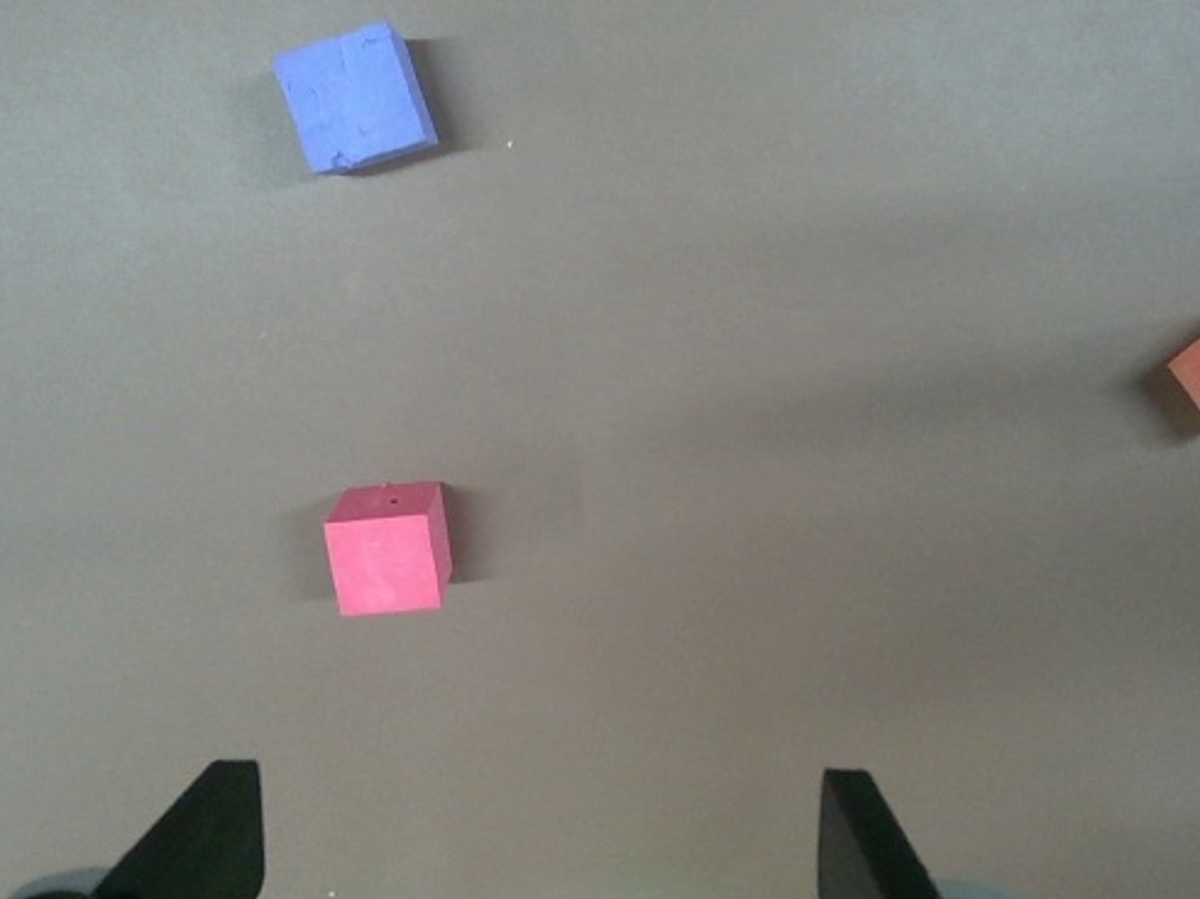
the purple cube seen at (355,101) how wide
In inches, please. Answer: 2.7 inches
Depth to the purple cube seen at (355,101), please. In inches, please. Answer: 18.7 inches
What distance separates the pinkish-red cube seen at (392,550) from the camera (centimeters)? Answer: 54.4 centimeters
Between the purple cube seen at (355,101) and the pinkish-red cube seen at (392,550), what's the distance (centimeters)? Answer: 24.2 centimeters
